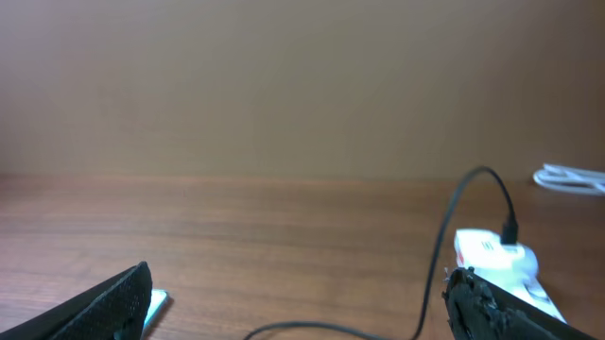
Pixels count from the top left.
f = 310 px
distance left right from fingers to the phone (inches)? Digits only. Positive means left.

+6.3

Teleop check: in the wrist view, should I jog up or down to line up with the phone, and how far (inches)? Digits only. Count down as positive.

+8.2

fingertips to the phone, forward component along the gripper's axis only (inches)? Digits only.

7.2

